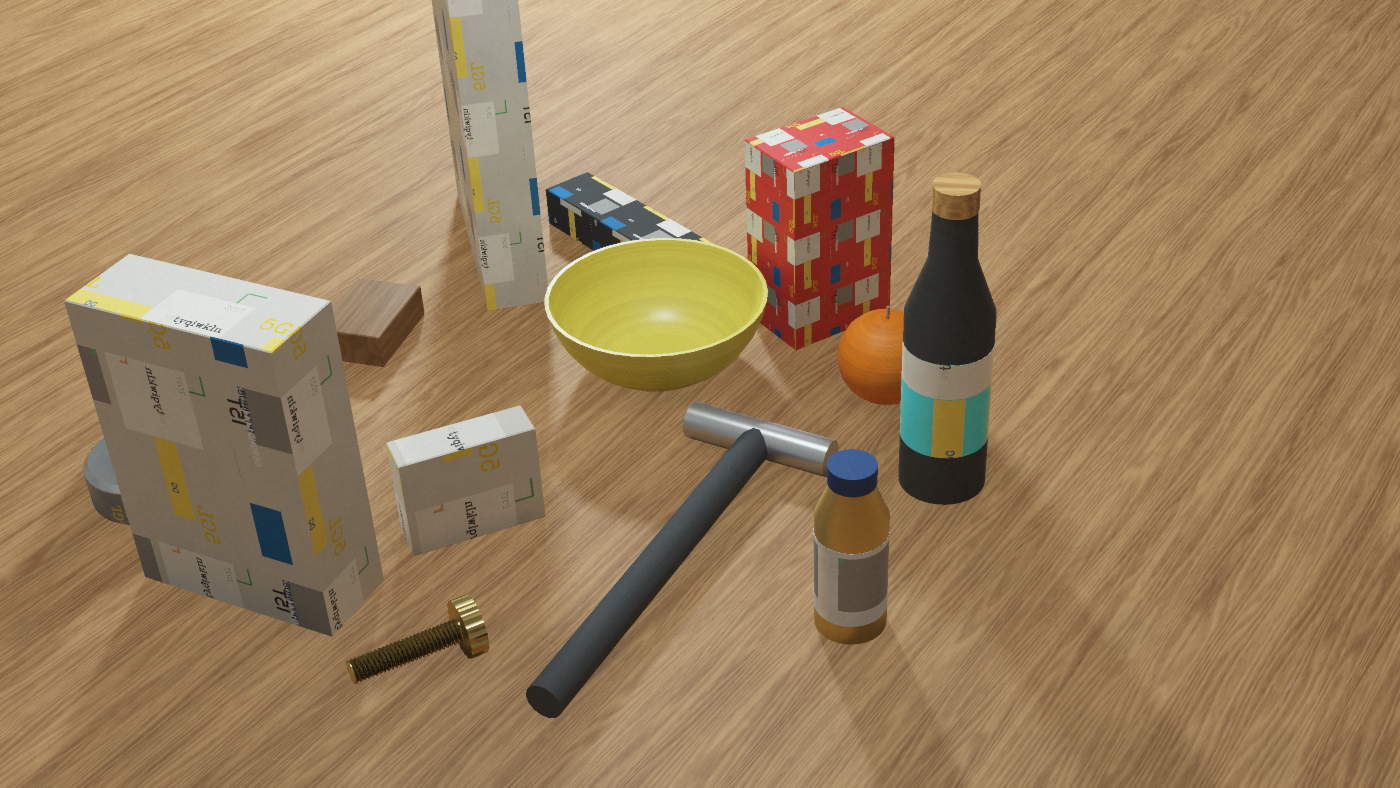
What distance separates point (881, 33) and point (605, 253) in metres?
0.599

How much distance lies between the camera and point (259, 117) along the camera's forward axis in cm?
172.6

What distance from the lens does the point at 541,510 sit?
46.85 inches

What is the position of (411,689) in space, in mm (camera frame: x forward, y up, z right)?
(1064, -181, -176)

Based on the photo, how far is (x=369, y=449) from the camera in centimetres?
126.7

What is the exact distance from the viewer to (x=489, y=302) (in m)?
1.409

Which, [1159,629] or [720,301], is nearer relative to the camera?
[1159,629]

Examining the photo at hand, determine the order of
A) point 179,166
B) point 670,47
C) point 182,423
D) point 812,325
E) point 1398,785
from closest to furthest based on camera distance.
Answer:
point 1398,785, point 182,423, point 812,325, point 179,166, point 670,47

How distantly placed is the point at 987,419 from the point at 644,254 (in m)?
0.342

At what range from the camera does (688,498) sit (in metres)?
1.169

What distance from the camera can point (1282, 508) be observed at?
1.172 meters

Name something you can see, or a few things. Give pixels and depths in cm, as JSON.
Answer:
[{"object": "bottle", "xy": [948, 355], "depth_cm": 111.9}, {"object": "box", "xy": [231, 438], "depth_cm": 103.7}]

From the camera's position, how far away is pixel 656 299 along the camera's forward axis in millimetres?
1383

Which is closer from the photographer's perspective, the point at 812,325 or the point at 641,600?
the point at 641,600

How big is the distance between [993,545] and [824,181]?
305mm

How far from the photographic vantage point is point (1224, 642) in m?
1.070

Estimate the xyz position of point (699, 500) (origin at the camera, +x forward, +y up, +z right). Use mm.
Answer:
(1163, -71, 0)

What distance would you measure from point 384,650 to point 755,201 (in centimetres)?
46.5
